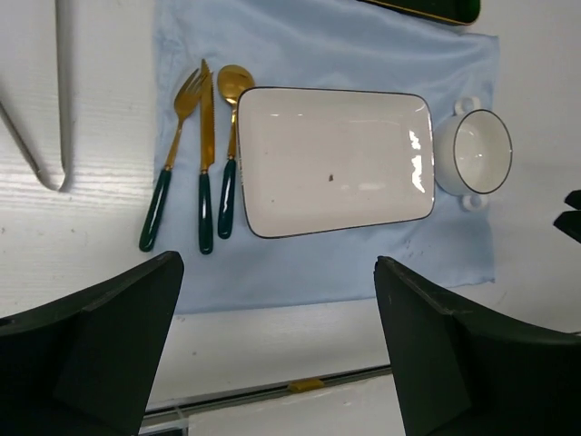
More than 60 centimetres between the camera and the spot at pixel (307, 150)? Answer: no
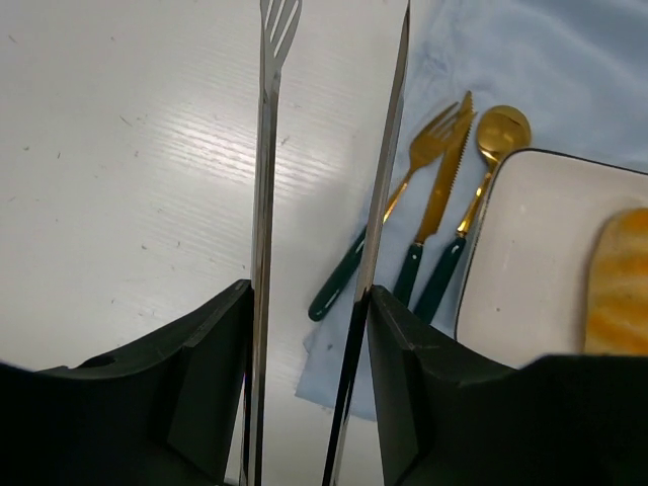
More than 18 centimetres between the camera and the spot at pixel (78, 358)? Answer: yes
